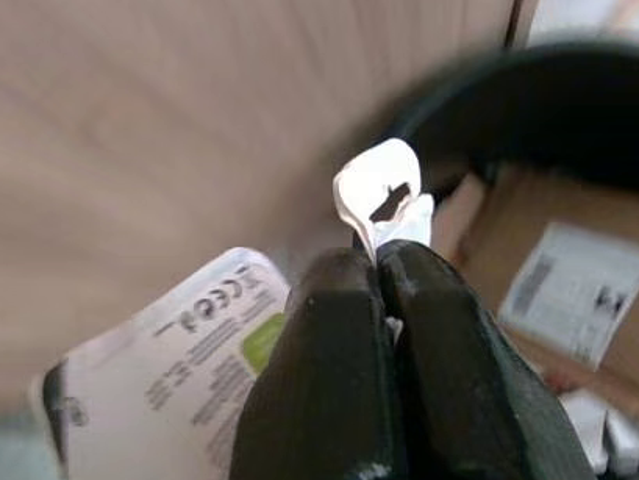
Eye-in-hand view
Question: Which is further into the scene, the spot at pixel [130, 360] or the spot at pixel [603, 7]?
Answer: the spot at pixel [603, 7]

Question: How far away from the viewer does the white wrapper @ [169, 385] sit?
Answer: ~0.135 m

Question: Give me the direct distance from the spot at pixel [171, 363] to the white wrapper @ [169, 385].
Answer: ~0.005 m

